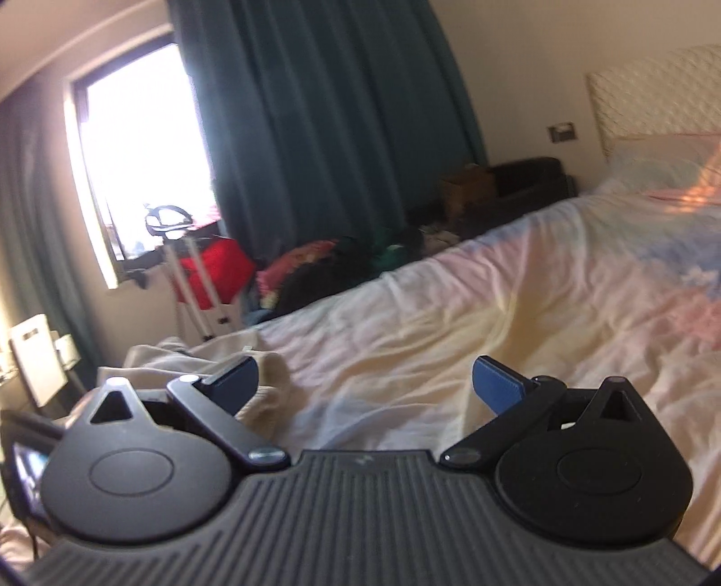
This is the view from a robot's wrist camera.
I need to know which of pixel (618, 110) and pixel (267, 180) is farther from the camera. Pixel (267, 180)
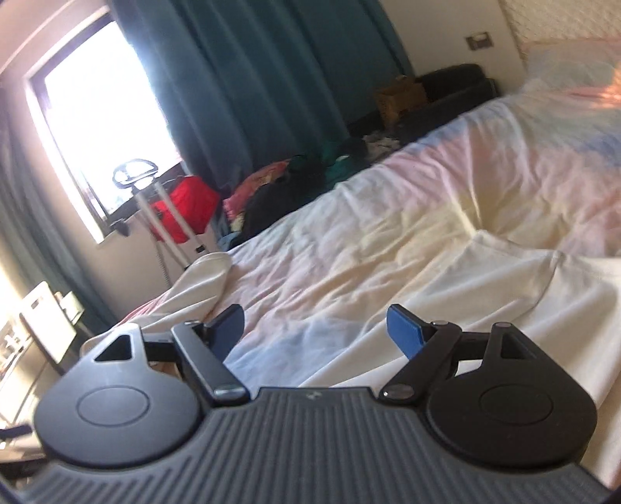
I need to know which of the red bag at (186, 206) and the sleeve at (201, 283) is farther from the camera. The red bag
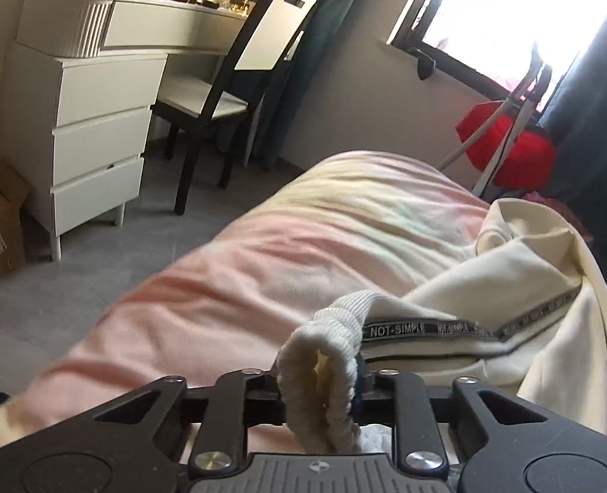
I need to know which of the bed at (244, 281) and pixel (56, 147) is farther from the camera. Pixel (56, 147)
